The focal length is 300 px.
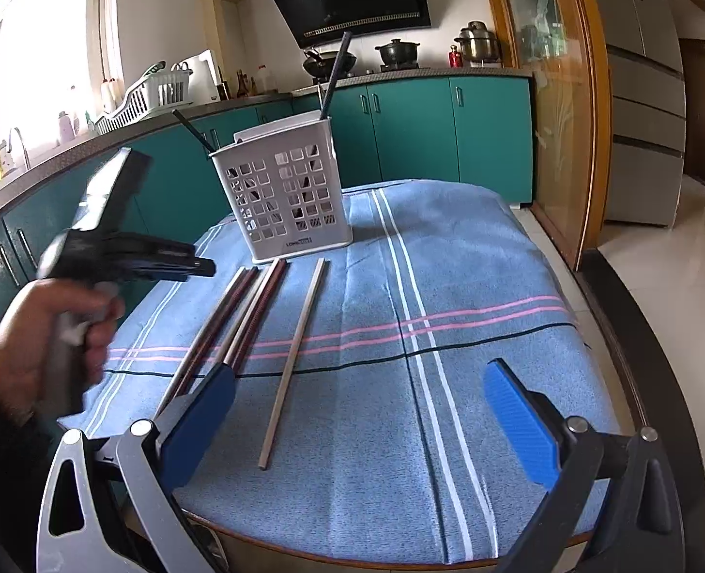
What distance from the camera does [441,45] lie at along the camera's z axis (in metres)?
1.374

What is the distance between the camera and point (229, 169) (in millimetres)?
306

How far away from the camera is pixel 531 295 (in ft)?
0.768

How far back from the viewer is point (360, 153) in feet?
4.896

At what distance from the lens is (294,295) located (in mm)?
308

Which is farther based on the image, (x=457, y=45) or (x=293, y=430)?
(x=457, y=45)

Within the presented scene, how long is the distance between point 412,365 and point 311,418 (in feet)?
0.261

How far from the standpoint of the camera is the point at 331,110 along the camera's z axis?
1.373 m

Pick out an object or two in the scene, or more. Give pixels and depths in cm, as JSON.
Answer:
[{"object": "tabletop", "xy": [487, 449], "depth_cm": 14.0}]

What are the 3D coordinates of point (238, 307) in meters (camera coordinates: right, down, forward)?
(-0.124, 0.023, 0.309)

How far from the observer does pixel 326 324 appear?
26.2 centimetres

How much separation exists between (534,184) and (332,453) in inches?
66.44

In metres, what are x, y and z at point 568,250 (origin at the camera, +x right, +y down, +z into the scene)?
(0.888, -0.142, 0.990)

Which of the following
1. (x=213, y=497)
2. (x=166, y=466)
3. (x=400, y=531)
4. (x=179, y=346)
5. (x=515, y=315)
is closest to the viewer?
(x=166, y=466)

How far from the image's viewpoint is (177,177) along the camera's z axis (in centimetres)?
74.7

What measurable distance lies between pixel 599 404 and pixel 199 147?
43.31 inches

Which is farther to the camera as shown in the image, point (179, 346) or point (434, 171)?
point (434, 171)

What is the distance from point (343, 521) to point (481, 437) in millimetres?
92
